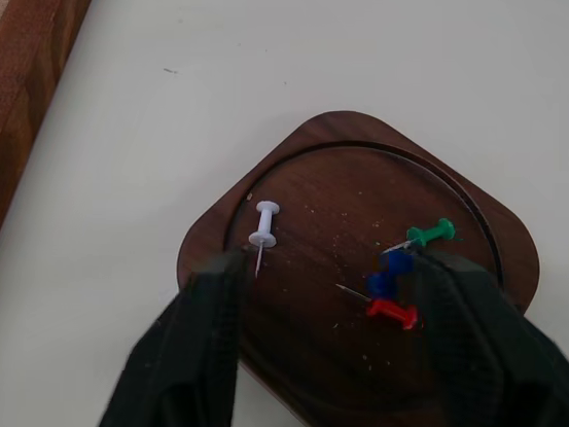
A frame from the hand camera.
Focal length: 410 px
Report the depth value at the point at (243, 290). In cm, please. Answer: That's 10.2 cm.
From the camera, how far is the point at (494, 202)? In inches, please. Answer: That's 5.1 in.
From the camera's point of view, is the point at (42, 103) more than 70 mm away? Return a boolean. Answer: True
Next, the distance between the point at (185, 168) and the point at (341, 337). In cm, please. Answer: I get 7.4 cm.
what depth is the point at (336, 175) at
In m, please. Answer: Approximately 0.135 m.
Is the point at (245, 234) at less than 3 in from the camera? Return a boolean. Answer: False
